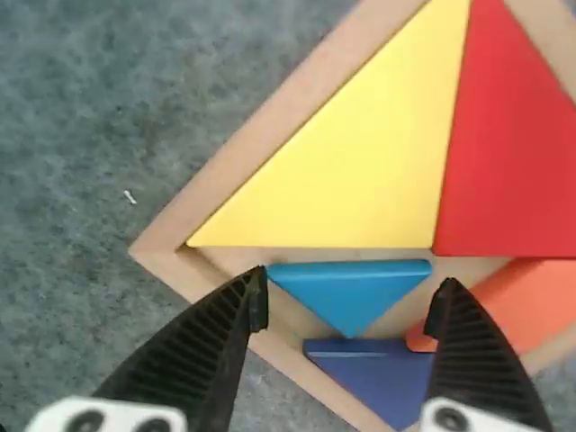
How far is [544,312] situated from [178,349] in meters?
0.112

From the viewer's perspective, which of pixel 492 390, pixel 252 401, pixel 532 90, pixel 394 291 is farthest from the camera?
pixel 252 401

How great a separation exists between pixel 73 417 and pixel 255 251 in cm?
6.8

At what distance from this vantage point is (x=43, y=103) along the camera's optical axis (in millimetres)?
112

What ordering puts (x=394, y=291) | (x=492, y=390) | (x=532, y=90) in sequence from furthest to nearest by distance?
(x=394, y=291) > (x=532, y=90) > (x=492, y=390)

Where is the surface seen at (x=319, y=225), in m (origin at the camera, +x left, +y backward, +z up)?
(-0.010, -0.116, -0.003)

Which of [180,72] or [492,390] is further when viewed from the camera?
[180,72]

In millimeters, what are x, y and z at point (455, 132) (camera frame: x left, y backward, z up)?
(-44, -105, 21)

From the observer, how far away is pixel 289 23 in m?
0.104

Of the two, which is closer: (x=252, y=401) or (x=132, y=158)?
(x=132, y=158)

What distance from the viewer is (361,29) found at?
0.317 ft

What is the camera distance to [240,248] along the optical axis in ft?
0.419

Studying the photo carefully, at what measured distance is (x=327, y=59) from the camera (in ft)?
0.327

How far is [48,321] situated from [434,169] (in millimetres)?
136

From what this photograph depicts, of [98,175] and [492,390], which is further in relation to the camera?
[98,175]

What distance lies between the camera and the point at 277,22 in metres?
0.104

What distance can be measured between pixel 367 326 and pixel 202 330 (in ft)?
0.205

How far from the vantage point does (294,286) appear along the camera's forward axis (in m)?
0.128

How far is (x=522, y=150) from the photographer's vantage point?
107mm

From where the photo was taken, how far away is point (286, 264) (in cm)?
13.1

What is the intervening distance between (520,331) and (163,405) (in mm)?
113

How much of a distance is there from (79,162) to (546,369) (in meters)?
0.178

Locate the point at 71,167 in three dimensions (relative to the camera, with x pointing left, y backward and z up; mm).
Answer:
(62, -119, 13)
